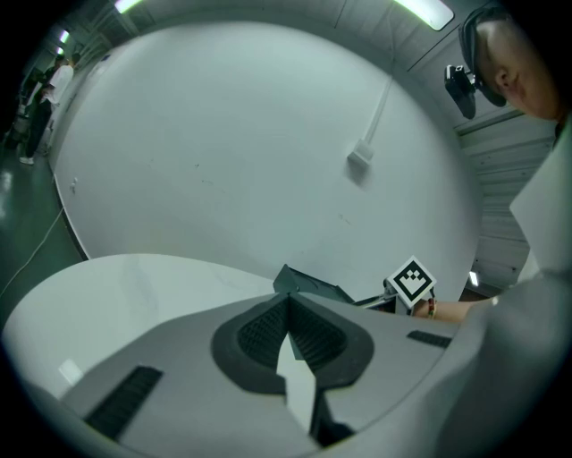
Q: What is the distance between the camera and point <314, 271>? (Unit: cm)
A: 49.6
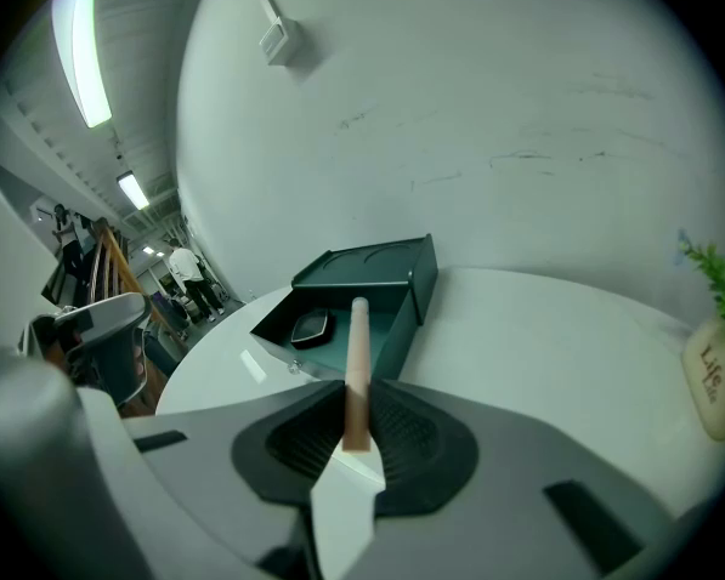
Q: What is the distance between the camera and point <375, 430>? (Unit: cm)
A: 9.4
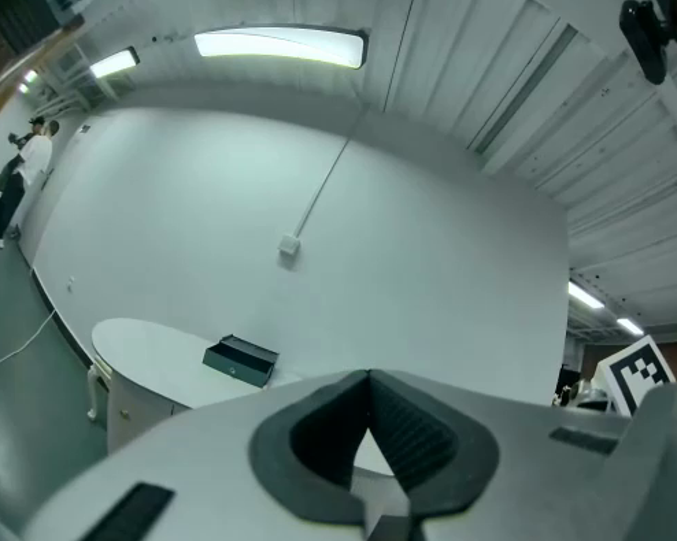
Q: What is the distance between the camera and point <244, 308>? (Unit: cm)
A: 100.3
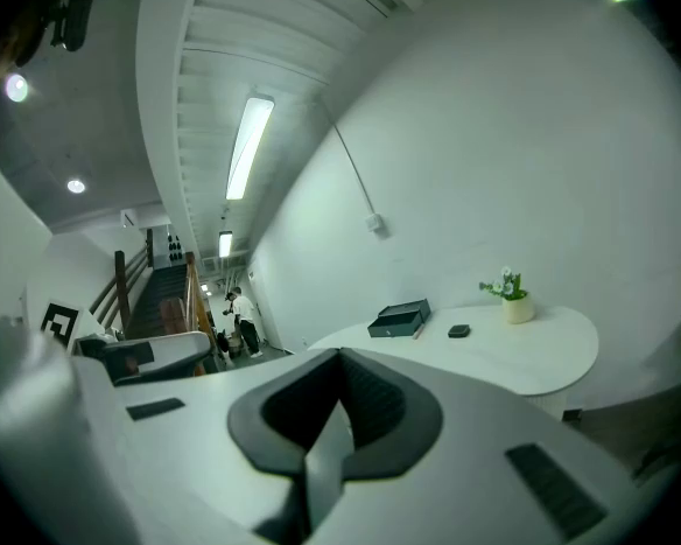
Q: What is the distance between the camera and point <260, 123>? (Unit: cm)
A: 90.9
